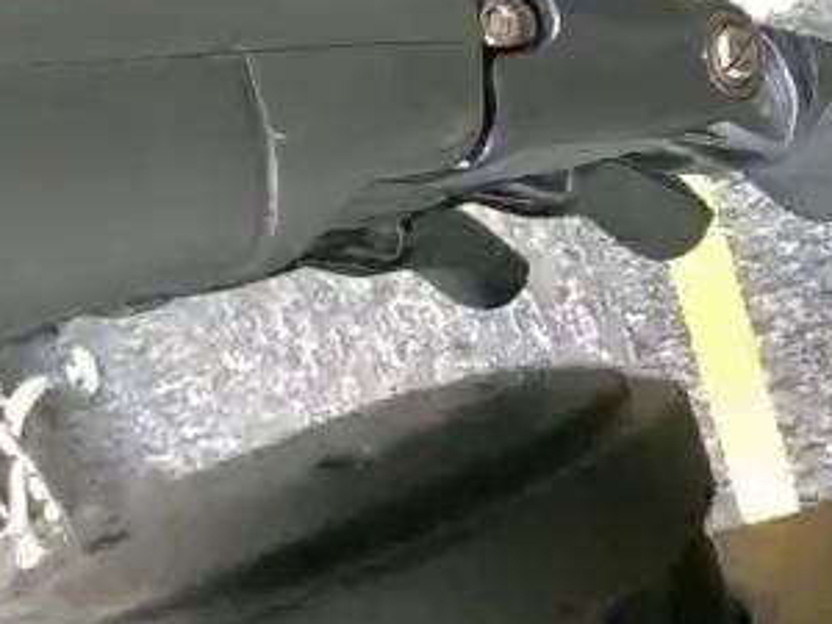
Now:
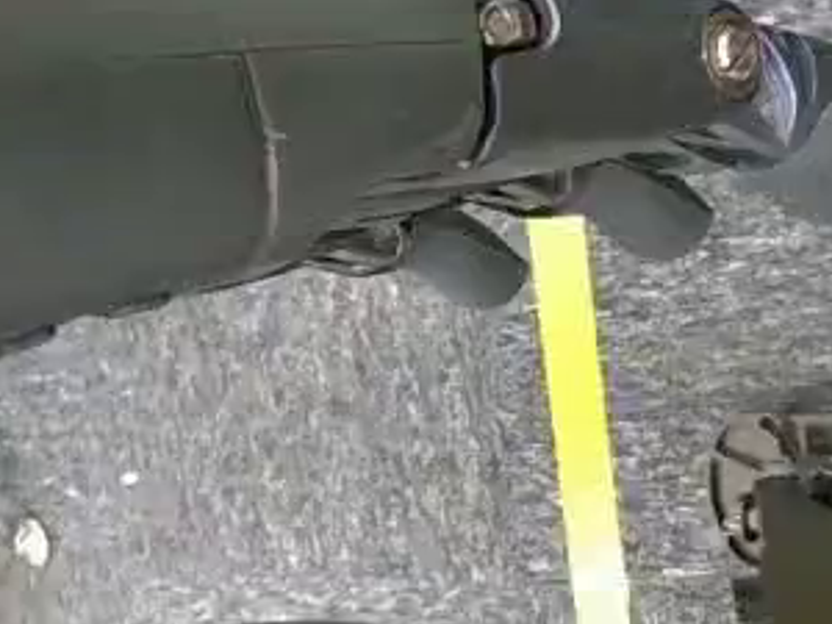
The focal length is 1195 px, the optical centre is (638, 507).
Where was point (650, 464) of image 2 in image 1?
[796, 334]
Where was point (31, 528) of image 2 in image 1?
hidden
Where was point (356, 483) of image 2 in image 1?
hidden
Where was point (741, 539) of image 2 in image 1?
out of view
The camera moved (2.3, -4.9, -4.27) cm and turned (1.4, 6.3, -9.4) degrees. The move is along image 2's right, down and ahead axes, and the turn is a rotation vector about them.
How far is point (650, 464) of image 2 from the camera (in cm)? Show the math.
Same point in image 1: (796, 334)
Lens distortion: small
With the camera's turn undone = (796, 334) rotated by (-1.4, -6.3, 9.4) degrees = (687, 382)
Shift in y = 382 - 464 = -82 px
Pixels from centre = 382 - 507 = -125 px
Depth = (focal length × move down - pixels from centre × move ahead) / shift = (1195 × (-4.9) - (-125) × (-4.27)) / (-82) = (-5855.5 - 533.75) / (-82) = -6389.25 / (-82) = 77.9 cm
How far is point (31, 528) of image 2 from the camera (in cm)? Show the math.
Same point in image 1: hidden, so can't triangulate
Estimated depth ≈ 118.3 cm
